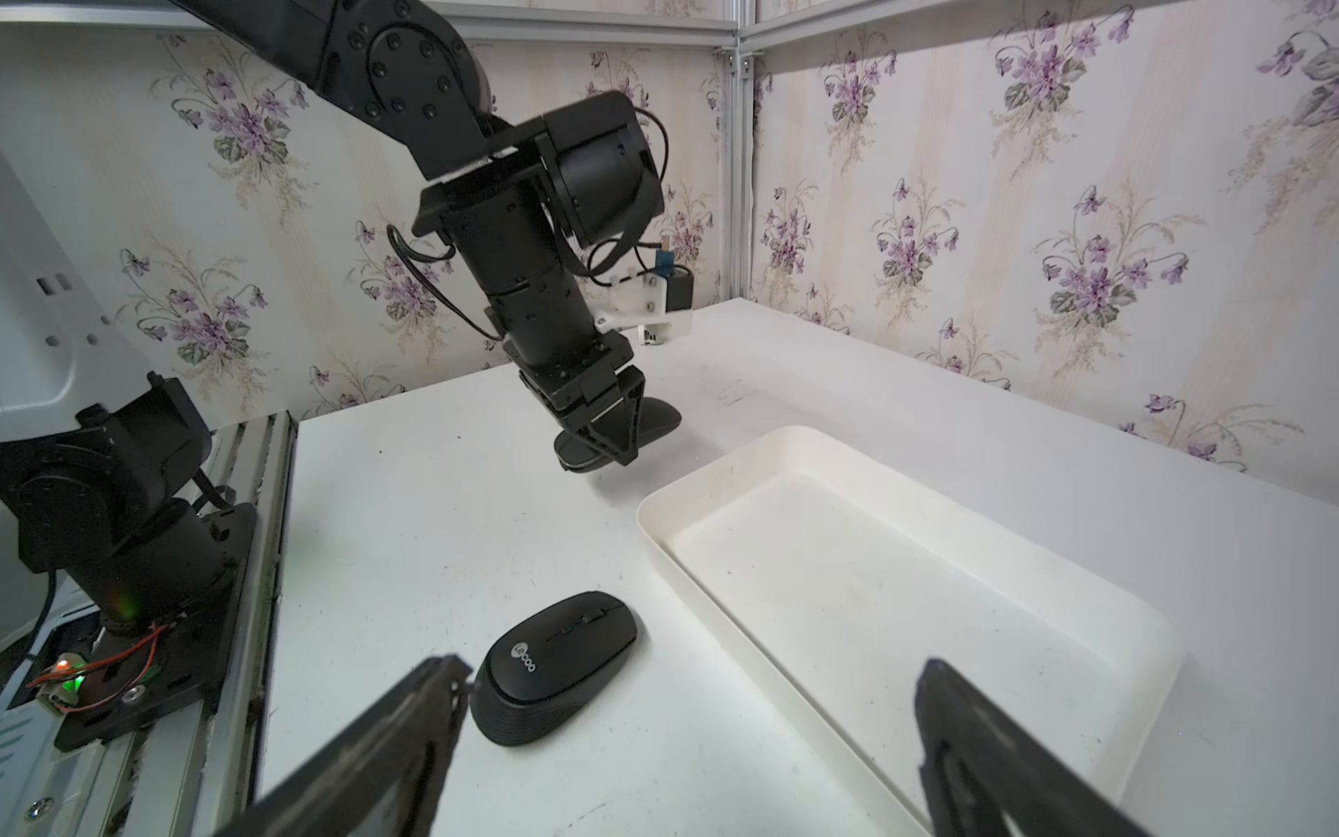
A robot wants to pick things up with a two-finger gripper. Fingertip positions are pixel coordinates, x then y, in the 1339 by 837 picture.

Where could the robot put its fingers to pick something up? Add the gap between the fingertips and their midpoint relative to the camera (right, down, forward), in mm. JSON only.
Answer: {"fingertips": [[1109, 665], [1192, 718]], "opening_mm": 33, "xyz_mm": [252, 136, 248]}

